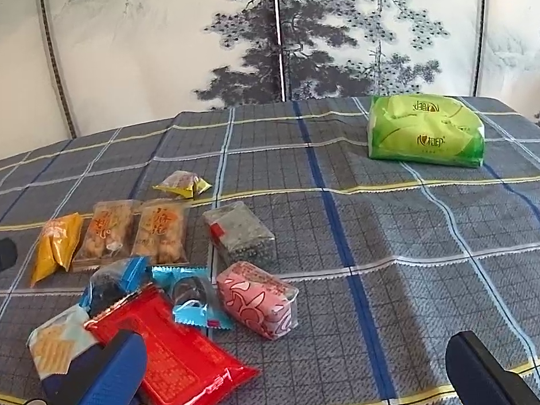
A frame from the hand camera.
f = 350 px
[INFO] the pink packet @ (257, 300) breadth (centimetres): 3.6
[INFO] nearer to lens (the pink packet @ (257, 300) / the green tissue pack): pink packet
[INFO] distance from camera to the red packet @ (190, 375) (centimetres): 18.0
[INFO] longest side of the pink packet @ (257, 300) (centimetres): 5.7
